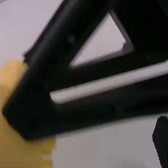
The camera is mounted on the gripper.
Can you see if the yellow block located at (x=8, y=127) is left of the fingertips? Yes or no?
yes
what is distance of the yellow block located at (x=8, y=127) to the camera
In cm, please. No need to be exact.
6 cm
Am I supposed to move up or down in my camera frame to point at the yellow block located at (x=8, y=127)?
up
